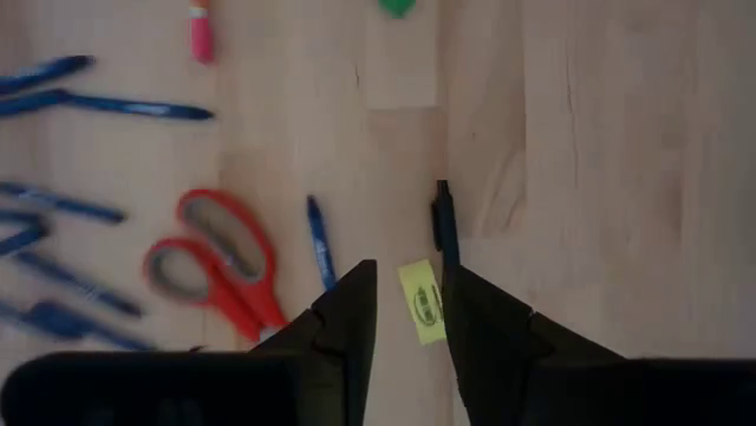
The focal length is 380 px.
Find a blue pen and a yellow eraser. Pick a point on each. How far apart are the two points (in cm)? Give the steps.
Blue pen: at (324, 259), depth ≈ 23.6 cm
Yellow eraser: at (416, 273), depth ≈ 23.6 cm
Gap across the image ≈ 5.7 cm
Depth gap = 23.6 − 23.6 = 0.0 cm
Total distance = √(gap across the image² + depth gap²) = √(5.7² + 0.0²) = 5.7 cm
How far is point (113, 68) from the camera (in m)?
0.229
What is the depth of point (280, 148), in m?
0.232
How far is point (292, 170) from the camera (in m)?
0.233
